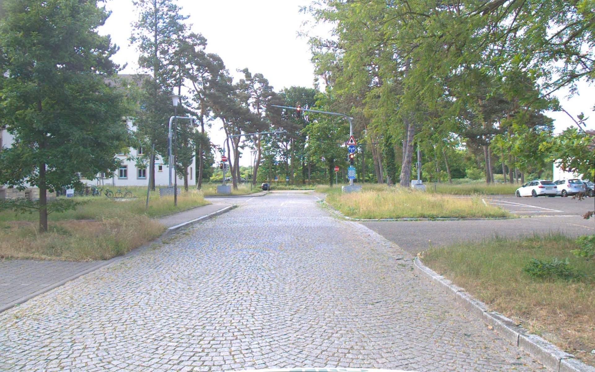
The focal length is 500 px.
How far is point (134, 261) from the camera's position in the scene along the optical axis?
33.7ft

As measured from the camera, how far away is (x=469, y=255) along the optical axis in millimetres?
8411

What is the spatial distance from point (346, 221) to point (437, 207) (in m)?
4.23

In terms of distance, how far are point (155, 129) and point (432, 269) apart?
158 ft

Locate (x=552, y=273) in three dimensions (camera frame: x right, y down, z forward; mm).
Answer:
(3349, 1152, 6702)

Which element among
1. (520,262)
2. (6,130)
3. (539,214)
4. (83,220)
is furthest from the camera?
(539,214)

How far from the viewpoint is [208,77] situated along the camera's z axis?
2417 inches

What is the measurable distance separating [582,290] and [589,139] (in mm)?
1742

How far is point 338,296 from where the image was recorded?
6.79 m

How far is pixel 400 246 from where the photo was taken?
40.2 feet

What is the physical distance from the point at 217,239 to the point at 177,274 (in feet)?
16.3

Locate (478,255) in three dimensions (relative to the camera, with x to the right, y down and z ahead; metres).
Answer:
(2.87, 1.13, 8.18)

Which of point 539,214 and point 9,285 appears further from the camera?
point 539,214

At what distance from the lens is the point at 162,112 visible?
54.7 meters

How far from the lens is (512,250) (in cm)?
866

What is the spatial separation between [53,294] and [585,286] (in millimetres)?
7252

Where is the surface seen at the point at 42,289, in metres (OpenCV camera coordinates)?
(-4.08, 1.58, 7.85)

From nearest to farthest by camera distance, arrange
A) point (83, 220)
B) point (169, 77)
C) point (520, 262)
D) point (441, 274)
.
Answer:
point (520, 262)
point (441, 274)
point (83, 220)
point (169, 77)

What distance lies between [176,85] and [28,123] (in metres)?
44.5

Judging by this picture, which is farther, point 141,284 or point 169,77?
point 169,77

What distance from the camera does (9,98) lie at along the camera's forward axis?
1124cm

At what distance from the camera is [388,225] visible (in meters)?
17.3

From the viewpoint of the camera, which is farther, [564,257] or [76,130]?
[76,130]
